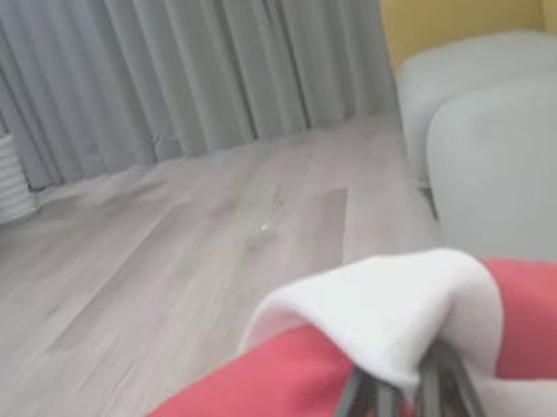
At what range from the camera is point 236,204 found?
2.60 metres

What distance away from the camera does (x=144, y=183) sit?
3421 millimetres

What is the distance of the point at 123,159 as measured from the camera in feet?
12.96

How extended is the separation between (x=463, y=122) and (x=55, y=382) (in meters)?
1.02

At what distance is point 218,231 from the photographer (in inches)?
90.23

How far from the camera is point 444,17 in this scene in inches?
107.17

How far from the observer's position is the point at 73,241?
2696 millimetres

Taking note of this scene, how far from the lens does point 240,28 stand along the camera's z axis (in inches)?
145.02

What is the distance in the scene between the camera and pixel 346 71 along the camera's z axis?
12.124 feet

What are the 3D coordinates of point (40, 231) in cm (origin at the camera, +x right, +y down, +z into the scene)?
(-96.0, 10.9, 298.2)

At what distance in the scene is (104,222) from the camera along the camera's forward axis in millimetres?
2875

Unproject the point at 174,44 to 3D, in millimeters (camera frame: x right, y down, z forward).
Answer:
(-509, -828, 3743)

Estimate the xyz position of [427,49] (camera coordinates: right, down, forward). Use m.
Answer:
(0.607, -0.641, 2.759)
